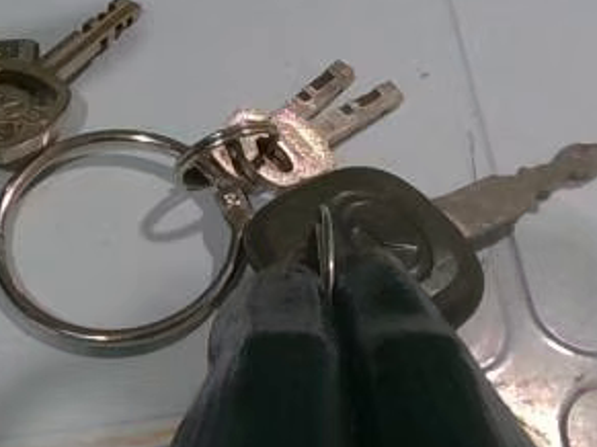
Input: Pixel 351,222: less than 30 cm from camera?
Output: yes
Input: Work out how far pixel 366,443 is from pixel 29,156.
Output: 9 cm
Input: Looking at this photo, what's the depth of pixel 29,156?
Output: 13 cm
